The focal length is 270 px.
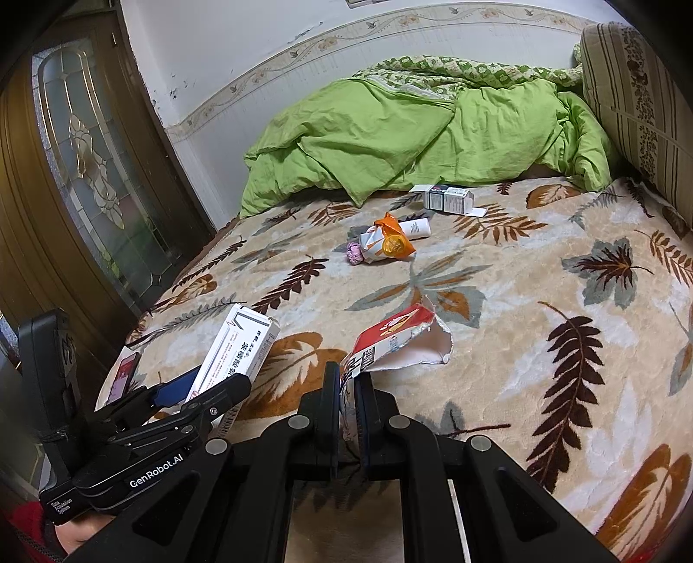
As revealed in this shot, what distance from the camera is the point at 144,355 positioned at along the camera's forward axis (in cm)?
39.2

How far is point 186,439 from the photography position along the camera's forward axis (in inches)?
3.94

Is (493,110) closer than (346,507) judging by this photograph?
No

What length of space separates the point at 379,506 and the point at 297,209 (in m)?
0.67

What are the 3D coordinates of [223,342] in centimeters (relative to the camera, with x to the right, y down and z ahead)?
(-9.6, 3.6, 19.8)

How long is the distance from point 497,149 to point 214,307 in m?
0.66

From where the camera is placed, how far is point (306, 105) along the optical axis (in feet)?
1.99

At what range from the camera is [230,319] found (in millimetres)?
208

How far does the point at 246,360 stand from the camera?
0.18 meters

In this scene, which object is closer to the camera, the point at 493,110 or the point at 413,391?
the point at 413,391

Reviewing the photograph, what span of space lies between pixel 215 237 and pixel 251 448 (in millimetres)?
898

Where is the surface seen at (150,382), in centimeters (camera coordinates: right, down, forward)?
(-29.9, 13.0, 32.1)

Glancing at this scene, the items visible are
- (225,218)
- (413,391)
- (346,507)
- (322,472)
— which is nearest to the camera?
(322,472)

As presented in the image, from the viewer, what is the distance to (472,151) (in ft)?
1.56

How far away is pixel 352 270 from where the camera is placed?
0.38 metres

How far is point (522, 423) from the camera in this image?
0.467 ft

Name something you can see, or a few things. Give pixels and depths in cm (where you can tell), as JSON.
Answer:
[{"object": "heaped green quilt", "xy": [412, 130], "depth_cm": 50.2}, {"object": "bed", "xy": [542, 303], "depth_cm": 21.4}, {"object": "small purple wad", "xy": [355, 253], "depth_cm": 37.9}, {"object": "white tube", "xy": [416, 228], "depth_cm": 38.3}, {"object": "flattened red carton", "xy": [390, 342]}, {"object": "small white-and-grey box", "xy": [448, 199], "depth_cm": 40.9}]

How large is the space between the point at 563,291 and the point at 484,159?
1.312 feet
